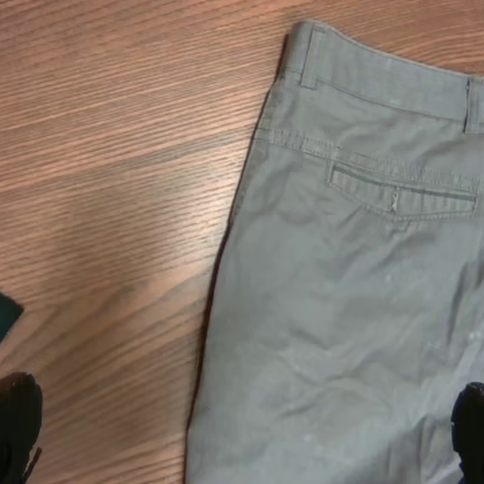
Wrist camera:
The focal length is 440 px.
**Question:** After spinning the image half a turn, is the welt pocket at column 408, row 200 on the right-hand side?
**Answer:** no

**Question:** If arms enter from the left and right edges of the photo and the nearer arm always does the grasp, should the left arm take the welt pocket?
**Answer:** no

